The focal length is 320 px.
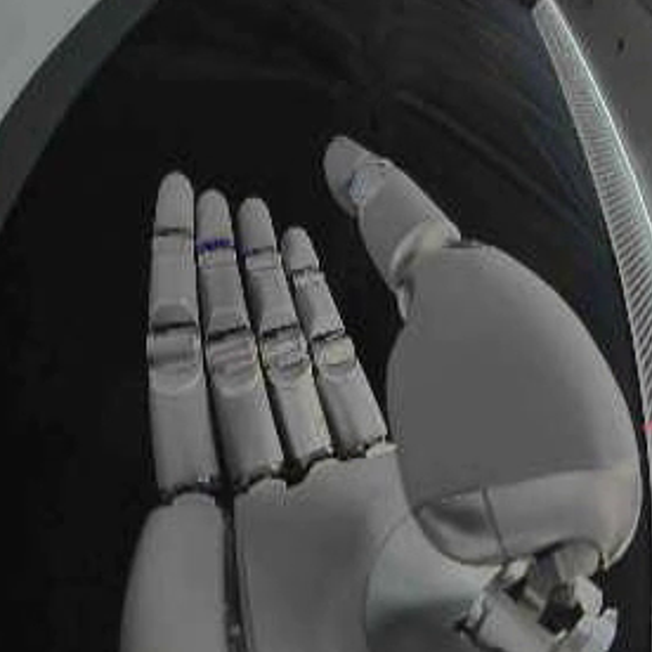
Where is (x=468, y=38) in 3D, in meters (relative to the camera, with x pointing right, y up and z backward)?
(0.687, 1.172, -1.223)

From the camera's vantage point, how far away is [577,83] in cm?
146.4

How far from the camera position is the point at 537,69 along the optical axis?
1.518 metres

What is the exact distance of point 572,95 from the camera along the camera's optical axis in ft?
4.991

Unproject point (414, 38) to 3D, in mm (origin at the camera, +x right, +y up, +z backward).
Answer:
(324, 931, -1032)

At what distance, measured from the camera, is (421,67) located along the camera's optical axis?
995 millimetres

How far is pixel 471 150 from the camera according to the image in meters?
0.973

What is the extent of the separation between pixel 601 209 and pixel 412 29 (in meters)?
1.349

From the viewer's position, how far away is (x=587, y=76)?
1371 mm

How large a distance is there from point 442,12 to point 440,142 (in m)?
0.853

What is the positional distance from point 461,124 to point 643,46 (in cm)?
144.1

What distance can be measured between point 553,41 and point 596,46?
55.8cm

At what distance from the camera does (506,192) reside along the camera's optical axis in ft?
3.231

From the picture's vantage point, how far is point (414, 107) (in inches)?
36.16

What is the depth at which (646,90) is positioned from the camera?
0.919 meters

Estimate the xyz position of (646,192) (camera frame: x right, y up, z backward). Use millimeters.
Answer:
(1596, 496, -991)

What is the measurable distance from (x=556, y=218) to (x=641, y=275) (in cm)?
56.2

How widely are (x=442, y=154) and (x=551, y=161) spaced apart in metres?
0.801
